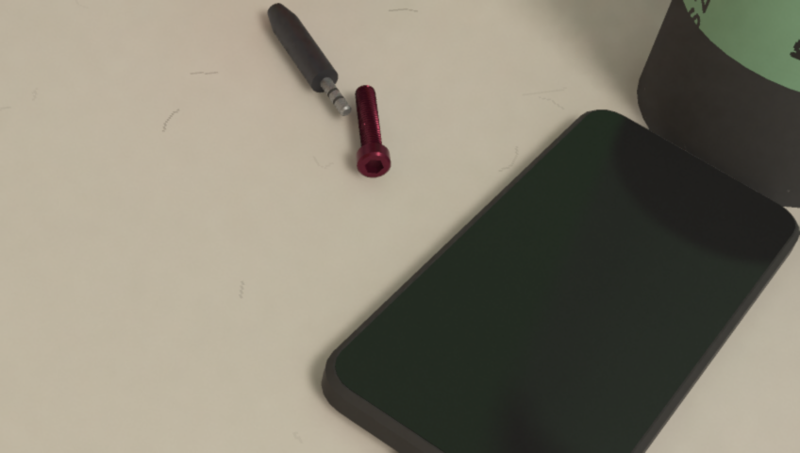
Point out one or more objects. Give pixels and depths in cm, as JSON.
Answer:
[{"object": "plug", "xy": [307, 55], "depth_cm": 44.1}]

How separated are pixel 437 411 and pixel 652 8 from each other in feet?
0.690

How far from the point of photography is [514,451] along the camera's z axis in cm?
35.1

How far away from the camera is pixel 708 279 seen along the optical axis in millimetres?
408

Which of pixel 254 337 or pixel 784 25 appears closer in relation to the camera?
pixel 254 337

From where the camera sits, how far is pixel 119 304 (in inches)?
14.47

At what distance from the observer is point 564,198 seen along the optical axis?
0.419m

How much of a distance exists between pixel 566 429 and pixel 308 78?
0.136 metres

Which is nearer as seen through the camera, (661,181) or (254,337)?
(254,337)

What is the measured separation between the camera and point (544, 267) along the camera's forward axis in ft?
1.304

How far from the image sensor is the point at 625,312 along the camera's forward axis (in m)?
0.392

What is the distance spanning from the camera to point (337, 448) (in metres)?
0.350

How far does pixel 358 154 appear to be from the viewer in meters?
0.417

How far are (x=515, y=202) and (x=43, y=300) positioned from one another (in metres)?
0.127

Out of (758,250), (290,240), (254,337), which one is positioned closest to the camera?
(254,337)

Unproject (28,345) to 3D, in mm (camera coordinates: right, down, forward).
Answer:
(-84, 27, 352)

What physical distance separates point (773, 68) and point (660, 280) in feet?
0.227

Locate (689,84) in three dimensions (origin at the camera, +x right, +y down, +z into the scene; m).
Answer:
(0.083, -0.041, 0.444)
